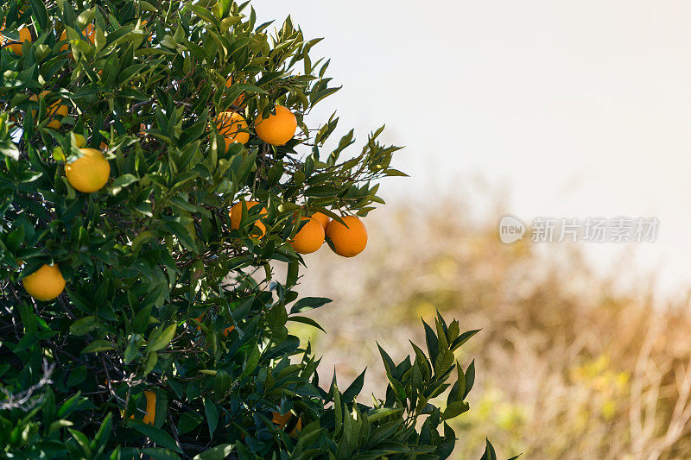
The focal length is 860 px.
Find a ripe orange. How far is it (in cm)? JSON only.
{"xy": [88, 171], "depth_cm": 142.8}
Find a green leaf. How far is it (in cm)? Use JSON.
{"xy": [155, 434], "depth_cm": 146.9}
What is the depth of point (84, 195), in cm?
146.7
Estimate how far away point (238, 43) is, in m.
1.632
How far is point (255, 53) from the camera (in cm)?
173.4
